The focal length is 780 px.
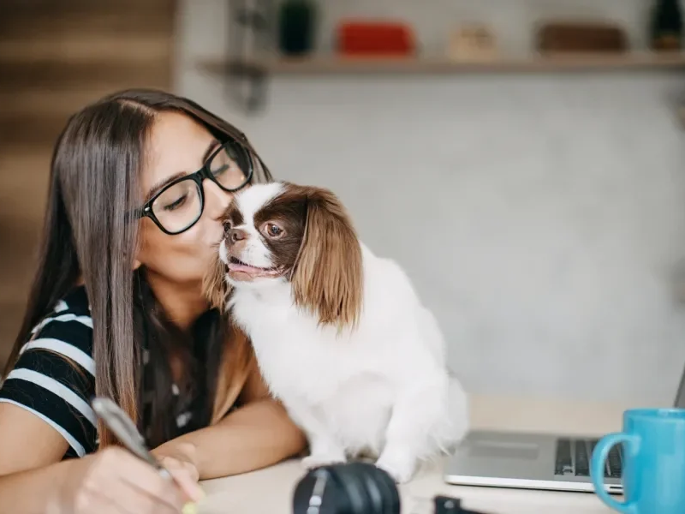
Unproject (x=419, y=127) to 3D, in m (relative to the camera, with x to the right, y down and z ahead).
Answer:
(0.28, -0.46, 2.76)

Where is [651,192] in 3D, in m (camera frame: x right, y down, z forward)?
(1.05, -0.22, 2.63)

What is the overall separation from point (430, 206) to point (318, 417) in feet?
5.95

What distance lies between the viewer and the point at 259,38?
114 inches

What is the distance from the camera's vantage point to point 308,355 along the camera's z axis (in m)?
0.94

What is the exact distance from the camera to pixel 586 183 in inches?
105

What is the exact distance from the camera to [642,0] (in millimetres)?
2609

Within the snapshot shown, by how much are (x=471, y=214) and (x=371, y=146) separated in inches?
17.1

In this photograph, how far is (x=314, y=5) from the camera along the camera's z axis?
2.77 m

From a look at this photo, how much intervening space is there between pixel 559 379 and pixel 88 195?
206 cm

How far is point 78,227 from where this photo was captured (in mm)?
1014

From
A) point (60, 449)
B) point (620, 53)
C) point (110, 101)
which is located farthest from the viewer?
point (620, 53)

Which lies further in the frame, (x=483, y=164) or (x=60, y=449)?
(x=483, y=164)

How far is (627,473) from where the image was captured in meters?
0.72

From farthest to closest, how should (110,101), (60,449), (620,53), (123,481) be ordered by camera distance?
(620,53)
(110,101)
(60,449)
(123,481)

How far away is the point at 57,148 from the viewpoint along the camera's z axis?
1.07 meters

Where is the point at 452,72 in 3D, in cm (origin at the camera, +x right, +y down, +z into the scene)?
(39, -65, 271)

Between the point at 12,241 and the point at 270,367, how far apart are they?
231 centimetres

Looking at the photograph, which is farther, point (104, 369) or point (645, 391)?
point (645, 391)

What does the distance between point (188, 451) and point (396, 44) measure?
196cm

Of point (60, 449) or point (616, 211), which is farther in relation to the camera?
point (616, 211)

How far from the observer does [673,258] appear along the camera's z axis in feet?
8.57

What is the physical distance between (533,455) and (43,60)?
8.40 ft
